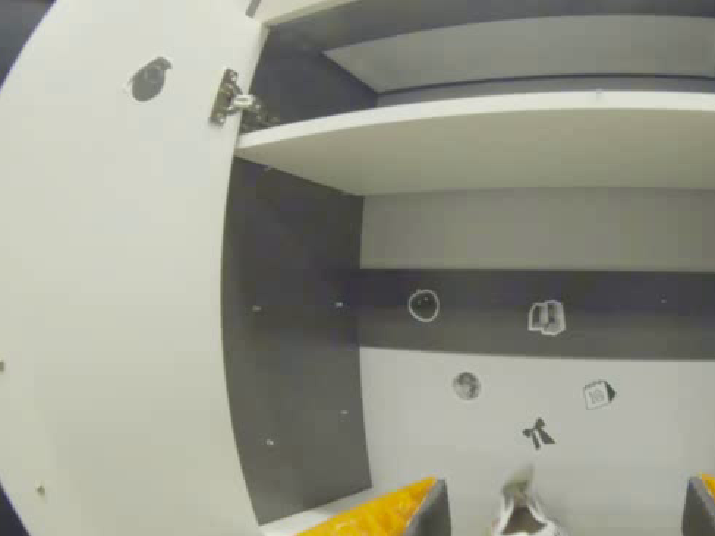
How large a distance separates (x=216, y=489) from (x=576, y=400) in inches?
16.91

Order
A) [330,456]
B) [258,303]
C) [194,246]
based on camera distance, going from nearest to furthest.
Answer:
[194,246] < [258,303] < [330,456]

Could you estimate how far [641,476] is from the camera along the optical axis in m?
0.445

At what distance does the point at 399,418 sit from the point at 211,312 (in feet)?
1.097

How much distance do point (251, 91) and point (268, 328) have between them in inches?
10.83

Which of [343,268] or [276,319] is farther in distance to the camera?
[343,268]

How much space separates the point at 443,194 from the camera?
62.4 cm

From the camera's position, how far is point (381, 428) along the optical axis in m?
0.641

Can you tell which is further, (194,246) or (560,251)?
(560,251)

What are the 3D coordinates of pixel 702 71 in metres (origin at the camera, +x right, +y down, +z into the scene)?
(0.386, -0.297, 0.417)

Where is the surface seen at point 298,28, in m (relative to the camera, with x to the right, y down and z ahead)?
(-0.094, -0.284, 0.451)

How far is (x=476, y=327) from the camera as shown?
57.8cm

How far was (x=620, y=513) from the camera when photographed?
1.485 feet

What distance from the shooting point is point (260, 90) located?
462 mm

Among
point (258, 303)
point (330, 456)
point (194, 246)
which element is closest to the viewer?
point (194, 246)

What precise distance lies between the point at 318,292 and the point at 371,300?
0.103 m

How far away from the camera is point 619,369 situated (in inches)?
18.78

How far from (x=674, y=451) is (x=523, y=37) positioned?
59.1cm

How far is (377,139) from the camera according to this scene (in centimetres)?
41.8

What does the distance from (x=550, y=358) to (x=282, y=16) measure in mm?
544

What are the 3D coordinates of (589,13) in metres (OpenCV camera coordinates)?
(0.191, -0.291, 0.359)

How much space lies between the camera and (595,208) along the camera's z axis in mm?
514
